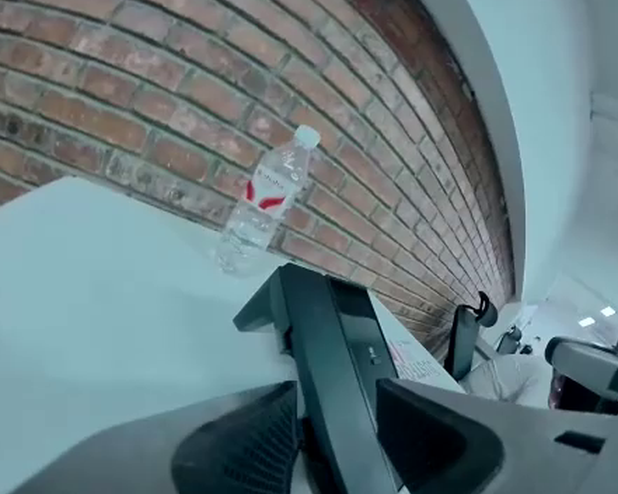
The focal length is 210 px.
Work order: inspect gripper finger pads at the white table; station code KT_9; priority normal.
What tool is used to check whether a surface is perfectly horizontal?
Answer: A spirit level
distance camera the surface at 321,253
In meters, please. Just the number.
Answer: 0.541
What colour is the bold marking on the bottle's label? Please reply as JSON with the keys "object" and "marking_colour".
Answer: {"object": "bottle label", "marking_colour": "red"}
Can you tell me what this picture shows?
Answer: A gripper is at a dark, elongated object on a white tabletop, with a clear plastic bottle standing nearby in front of a brick wall.
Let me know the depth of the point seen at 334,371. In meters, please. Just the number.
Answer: 0.124
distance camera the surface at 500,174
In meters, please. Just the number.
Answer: 0.635
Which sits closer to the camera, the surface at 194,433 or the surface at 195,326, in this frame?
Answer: surface at 194,433
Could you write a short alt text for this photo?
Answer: Gripper jaws around a dark object on a white table beside a clear bottle and a brick wall.
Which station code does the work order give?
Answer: KT_9
